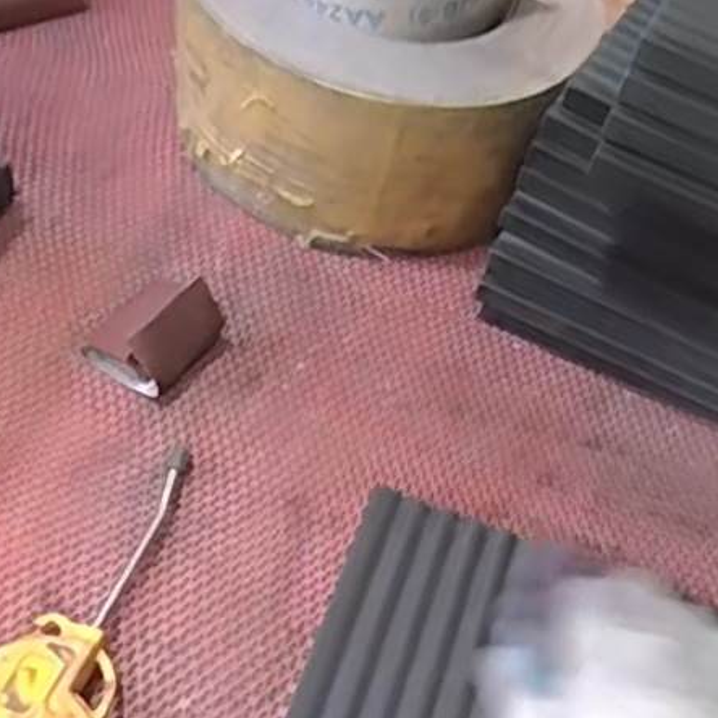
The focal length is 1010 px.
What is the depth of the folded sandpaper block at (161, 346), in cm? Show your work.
Edge pixels: (113, 379), (207, 284)
True size ≈ 6.8 cm
Apparent size = √((207 - 113)² + (379 - 284)²) = 134 px
Distance from the camera = focal length · true size / apparent size = 1010 · 6.8 / 134 = 51.3 cm
